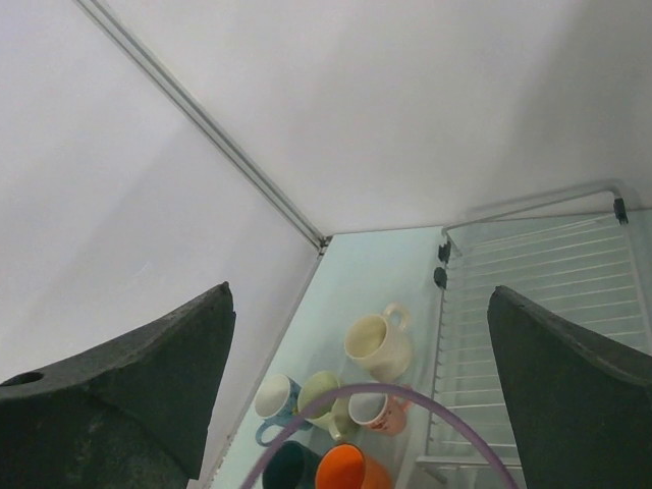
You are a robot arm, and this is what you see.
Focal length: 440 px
Input: Let me know the depth of the spot at 453,234. In centimetres, please.
Output: 91.6 cm, roughly.
Input: Compare the depth of the spot at 222,294 and the spot at 484,266. Which is farther?
Output: The spot at 484,266 is more distant.
Input: Is the spot at 563,100 nearer to the camera than the spot at 174,263, or the other way round?
Output: the spot at 563,100
Input: The spot at 578,446 is how far from the camera (centimetres)?
Output: Close to 8.3 cm.
Input: What depth does the camera see the spot at 313,274 at (centimetres)?
Output: Its depth is about 115.6 cm.
